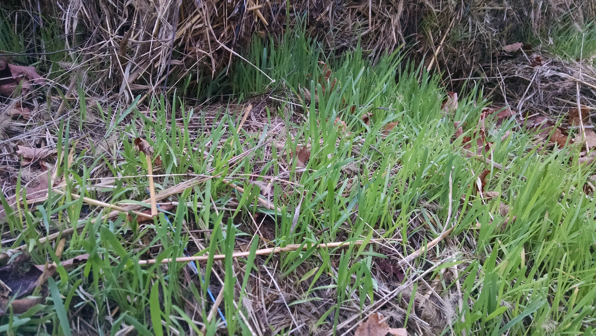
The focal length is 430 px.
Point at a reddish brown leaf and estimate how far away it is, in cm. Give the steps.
Position in the image: (34, 152)
Edges: (17, 151), (55, 153)
Span in pixels = √((55 − 17)² + (153 − 151)²) = 38 px
Actual span ≈ 6.4 cm
Distance = focal length × actual span ÷ span in pixels = 430 × 6.4 ÷ 38 = 72.4 cm
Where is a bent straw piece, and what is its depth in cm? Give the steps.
Position in the image: (246, 254)
Edges: (139, 262), (375, 241)
Span in pixels = √((375 − 139)² + (262 − 241)²) = 237 px
Actual span ≈ 32.8 cm
Distance = focal length × actual span ÷ span in pixels = 430 × 32.8 ÷ 237 = 59.5 cm
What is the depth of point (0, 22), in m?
0.891
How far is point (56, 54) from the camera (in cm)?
88.7
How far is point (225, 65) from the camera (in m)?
0.988
